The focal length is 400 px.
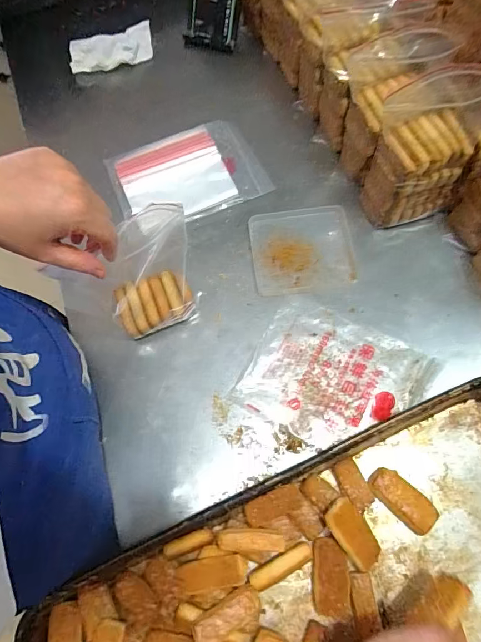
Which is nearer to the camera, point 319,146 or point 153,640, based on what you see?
point 153,640

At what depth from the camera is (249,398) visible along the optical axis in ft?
1.696

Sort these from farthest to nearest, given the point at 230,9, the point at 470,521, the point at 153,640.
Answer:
the point at 230,9
the point at 470,521
the point at 153,640

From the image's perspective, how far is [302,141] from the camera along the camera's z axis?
0.677 meters

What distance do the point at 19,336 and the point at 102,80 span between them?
1.954ft

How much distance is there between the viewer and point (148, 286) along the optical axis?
542 mm

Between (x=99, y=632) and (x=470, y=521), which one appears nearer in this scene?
(x=99, y=632)

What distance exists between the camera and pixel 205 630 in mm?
394

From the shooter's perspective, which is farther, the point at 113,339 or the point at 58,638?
the point at 113,339

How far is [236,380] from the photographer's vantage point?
1.736ft

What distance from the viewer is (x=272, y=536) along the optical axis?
17.15 inches

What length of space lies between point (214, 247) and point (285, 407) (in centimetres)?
25.8

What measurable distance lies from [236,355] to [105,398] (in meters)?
0.181

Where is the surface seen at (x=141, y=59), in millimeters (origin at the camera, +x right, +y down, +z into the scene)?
(-184, -487, 750)

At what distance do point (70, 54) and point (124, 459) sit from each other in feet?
2.462

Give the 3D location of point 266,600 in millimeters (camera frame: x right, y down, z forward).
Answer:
(28, 306, 441)

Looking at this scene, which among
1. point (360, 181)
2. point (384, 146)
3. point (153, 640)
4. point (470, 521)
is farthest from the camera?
point (360, 181)

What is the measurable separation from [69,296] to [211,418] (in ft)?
0.820

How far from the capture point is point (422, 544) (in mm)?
451

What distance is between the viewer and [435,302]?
1.834 feet

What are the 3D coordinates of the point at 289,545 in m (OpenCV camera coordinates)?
(0.054, 0.248, 0.444)

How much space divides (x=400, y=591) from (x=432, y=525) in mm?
79

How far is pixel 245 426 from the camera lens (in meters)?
0.509
